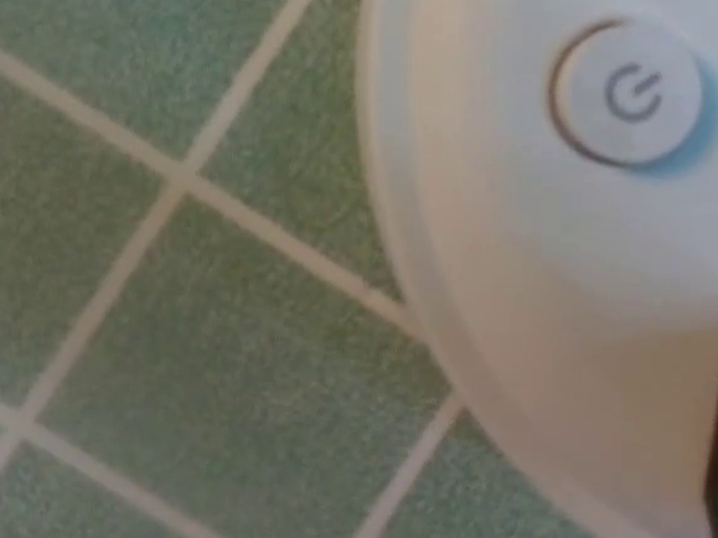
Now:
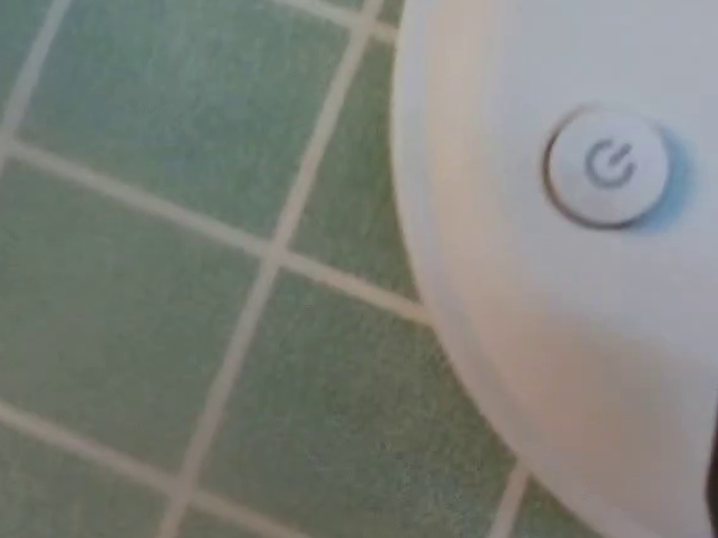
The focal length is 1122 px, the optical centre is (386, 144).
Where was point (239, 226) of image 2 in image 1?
[147, 137]
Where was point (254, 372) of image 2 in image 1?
[132, 308]
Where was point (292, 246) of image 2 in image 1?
[205, 172]
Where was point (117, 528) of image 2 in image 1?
out of view
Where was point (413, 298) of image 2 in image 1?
[332, 259]
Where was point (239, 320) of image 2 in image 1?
[126, 246]
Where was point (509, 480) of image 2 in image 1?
[394, 474]
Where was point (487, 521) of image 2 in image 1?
[361, 513]
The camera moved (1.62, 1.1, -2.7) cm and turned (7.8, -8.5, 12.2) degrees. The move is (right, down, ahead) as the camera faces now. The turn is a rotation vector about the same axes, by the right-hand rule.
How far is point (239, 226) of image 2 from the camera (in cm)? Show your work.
Match in image 1: (147, 137)
Lens distortion: small
With the camera's turn undone = (147, 137) rotated by (-7.8, 8.5, -12.2) degrees = (334, 321)
Disparity in x = 334 − 239 = 95 px
Pixels from centre = 334 − 386 = -52 px
Depth = (focal length × move right − pixels from centre × move ahead) ÷ disparity = (1122 × 1.62 − (-52) × (-2.7)) ÷ 95 = (1817.64 − 140.4) ÷ 95 = 1677.24 ÷ 95 = 17.7 cm
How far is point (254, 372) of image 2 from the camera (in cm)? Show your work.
Match in image 1: (132, 308)
Lens distortion: small
With the camera's turn undone = (132, 308) rotated by (-7.8, 8.5, -12.2) degrees = (353, 496)
Disparity in y = 496 − 372 = 124 px
Pixels from centre = 496 − 144 = 352 px
Depth = (focal length × move down − pixels from centre × move ahead) ÷ disparity = (1122 × 1.1 − 352 × (-2.7)) ÷ 124 = (1234.2 − (-950.4)) ÷ 124 = 2184.6 ÷ 124 = 17.6 cm
